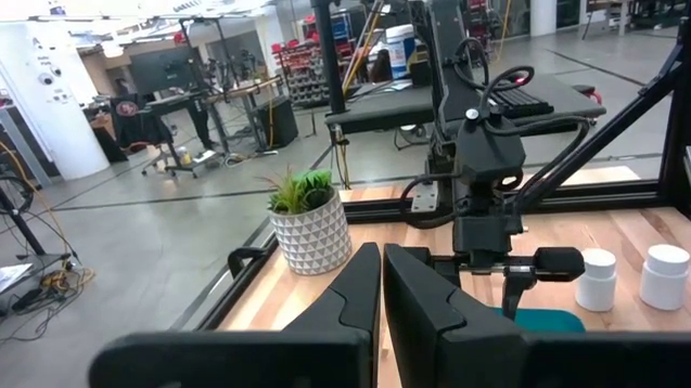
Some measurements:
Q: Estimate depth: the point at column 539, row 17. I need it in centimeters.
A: ~486 centimeters
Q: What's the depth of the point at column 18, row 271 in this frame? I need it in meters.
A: ~2.38 meters
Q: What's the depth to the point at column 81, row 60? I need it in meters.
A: ~4.20 meters
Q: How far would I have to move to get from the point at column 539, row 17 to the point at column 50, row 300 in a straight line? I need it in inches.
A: ~243 inches
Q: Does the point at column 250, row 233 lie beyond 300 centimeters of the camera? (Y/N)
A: N
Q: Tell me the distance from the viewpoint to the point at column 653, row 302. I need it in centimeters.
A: ~42 centimeters
